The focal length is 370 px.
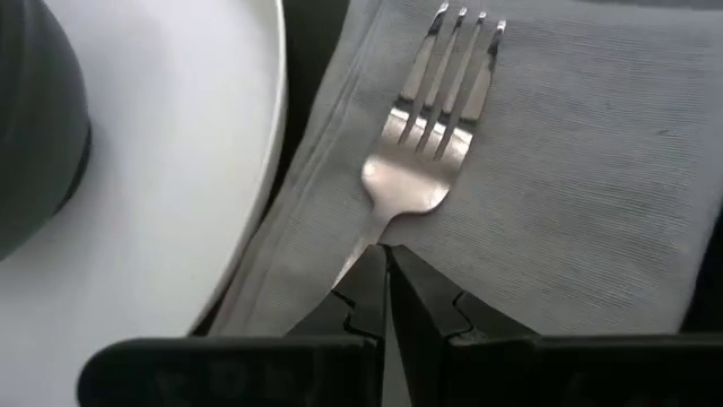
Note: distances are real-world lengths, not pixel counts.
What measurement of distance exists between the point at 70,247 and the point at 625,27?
0.22m

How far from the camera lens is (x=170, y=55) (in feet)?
0.52

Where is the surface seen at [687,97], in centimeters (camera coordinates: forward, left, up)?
(8.9, -8.0, 2.5)

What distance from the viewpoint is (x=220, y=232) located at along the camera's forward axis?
5.13 inches

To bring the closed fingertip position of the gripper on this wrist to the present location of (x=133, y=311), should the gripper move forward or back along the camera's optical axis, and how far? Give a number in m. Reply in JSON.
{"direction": "forward", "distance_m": 0.028}

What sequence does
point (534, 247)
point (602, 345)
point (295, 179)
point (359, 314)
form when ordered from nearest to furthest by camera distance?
1. point (602, 345)
2. point (359, 314)
3. point (534, 247)
4. point (295, 179)

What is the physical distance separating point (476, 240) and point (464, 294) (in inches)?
1.10

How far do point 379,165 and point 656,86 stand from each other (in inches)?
2.93

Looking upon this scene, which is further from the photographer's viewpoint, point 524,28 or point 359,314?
point 524,28

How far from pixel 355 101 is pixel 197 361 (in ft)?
0.33

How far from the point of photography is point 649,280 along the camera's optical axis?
83 mm

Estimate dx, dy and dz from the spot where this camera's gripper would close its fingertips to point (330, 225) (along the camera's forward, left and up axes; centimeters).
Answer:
(0.4, 1.9, 1.1)

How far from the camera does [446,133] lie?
109 millimetres

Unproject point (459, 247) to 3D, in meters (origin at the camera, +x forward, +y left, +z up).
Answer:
(0.100, -0.027, -0.012)

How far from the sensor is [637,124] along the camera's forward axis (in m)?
0.09

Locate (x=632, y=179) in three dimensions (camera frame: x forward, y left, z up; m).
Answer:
(0.088, -0.066, 0.006)

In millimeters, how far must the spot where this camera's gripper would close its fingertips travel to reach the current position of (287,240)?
34

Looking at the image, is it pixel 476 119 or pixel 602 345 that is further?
pixel 476 119

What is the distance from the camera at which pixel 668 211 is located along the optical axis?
8.4 cm

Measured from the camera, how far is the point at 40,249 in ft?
0.54

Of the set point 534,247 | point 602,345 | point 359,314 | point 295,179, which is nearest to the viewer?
point 602,345

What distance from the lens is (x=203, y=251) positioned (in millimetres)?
131

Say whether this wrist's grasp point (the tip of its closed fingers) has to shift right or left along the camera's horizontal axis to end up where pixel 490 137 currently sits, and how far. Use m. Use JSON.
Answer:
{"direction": "right", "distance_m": 0.027}

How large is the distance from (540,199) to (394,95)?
53mm

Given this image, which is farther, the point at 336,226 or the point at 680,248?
the point at 336,226

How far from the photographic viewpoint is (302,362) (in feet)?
0.11

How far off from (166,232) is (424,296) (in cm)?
11.0
